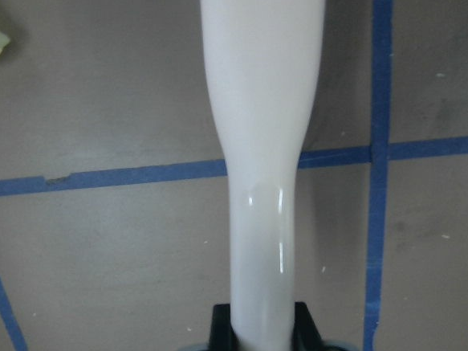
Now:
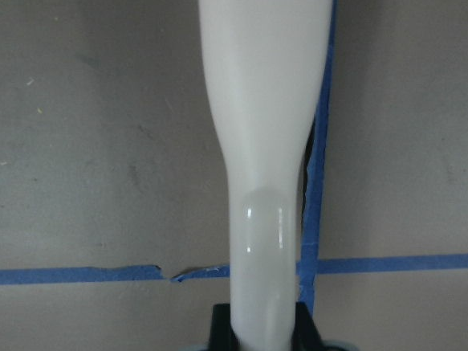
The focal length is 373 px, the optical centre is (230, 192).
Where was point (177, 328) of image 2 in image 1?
out of view
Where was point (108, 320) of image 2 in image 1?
out of view
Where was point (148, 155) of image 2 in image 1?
out of view
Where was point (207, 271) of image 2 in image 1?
out of view
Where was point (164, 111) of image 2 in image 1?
out of view
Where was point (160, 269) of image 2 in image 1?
out of view
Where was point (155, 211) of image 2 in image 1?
out of view
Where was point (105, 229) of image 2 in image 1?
out of view
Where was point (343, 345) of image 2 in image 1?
on the gripper
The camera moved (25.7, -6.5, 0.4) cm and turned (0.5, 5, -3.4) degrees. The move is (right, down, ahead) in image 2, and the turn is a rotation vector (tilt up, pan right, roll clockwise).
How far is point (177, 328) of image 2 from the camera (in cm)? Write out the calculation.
In image 1: out of view, so can't triangulate
Estimated depth ~ 22.6 cm
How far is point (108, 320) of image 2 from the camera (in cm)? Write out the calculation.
In image 1: out of view, so can't triangulate
Estimated depth ~ 22.2 cm
